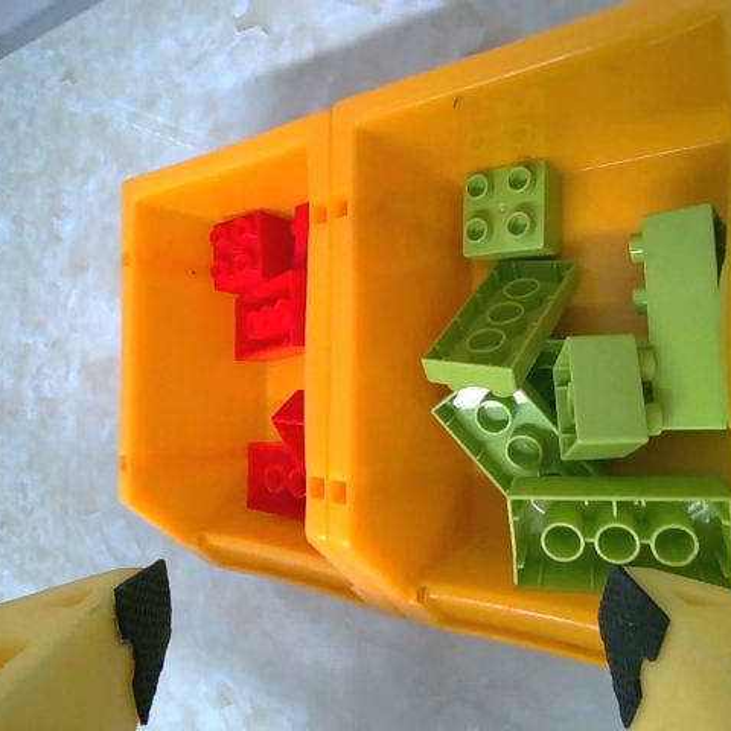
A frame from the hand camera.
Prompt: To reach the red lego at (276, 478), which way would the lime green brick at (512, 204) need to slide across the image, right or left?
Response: left

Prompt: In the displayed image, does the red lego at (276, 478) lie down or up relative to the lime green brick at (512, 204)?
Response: down

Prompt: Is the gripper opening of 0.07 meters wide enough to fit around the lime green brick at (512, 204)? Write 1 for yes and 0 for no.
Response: 1

